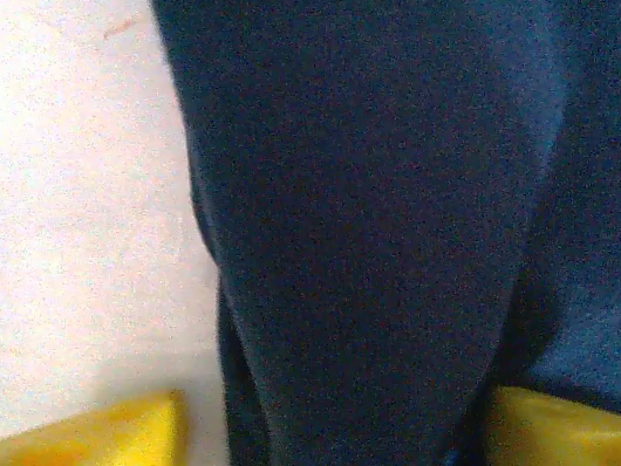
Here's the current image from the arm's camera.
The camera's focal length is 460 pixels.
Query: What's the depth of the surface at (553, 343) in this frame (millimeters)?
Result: About 80 millimeters.
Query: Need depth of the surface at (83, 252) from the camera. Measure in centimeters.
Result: About 9.5 centimeters.
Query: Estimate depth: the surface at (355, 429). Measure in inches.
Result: About 3.1 inches.
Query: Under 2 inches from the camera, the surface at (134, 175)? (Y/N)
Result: N.
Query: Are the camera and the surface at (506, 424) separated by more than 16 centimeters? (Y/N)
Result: N.
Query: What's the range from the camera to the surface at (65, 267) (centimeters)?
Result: About 9.4 centimeters.
